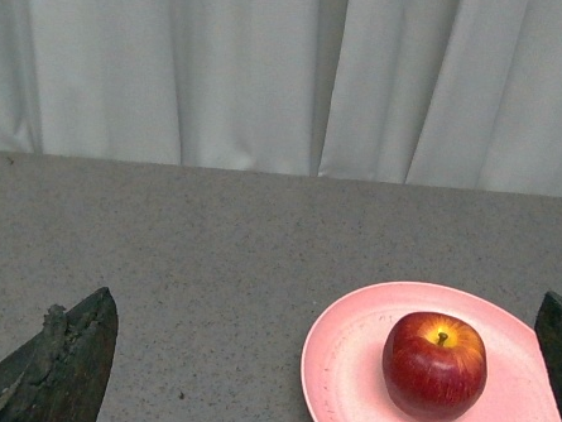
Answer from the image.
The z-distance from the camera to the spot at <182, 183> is 686mm.
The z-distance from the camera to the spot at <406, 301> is 489mm.
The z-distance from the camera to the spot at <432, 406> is 359mm.
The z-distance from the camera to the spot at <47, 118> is 712mm.
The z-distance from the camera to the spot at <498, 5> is 582mm.
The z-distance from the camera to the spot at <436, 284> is 546mm.
